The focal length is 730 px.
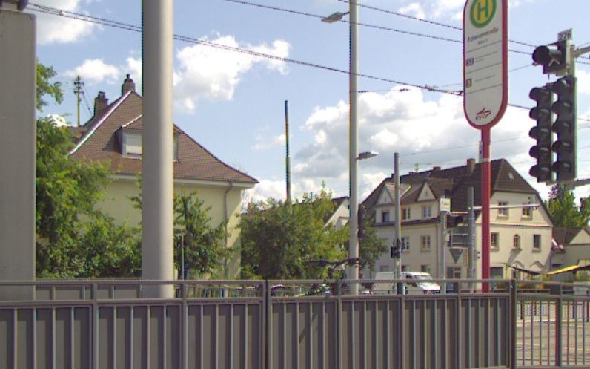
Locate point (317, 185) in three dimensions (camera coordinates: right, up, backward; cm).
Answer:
(122, -10, -4233)

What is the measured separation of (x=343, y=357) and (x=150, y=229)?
1.96 m

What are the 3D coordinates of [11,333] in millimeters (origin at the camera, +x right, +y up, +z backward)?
(-1878, -938, -4599)

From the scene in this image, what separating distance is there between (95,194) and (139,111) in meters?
24.5

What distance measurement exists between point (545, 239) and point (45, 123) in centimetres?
6171

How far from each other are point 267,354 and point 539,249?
75.6 m

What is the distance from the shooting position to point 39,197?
2643 cm

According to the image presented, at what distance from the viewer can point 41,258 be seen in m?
26.5

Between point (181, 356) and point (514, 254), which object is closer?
point (181, 356)

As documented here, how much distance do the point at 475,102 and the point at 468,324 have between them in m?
2.11

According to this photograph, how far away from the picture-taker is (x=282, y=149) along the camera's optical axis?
151 feet

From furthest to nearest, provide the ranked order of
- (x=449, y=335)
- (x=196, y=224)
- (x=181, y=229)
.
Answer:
1. (x=181, y=229)
2. (x=196, y=224)
3. (x=449, y=335)

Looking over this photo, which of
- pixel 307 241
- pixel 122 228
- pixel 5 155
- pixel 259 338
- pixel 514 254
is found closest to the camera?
pixel 5 155

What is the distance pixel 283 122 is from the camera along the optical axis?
46412 mm

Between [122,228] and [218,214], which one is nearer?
[122,228]

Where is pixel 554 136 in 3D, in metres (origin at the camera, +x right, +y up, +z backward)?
(3.61, 0.62, -10.87)

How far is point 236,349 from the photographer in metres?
5.52

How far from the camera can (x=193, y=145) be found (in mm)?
37553

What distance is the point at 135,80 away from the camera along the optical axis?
5.56m

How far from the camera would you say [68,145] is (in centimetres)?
3359

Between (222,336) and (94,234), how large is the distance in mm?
24642

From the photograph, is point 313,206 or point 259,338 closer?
point 259,338

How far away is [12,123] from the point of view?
4.85 meters
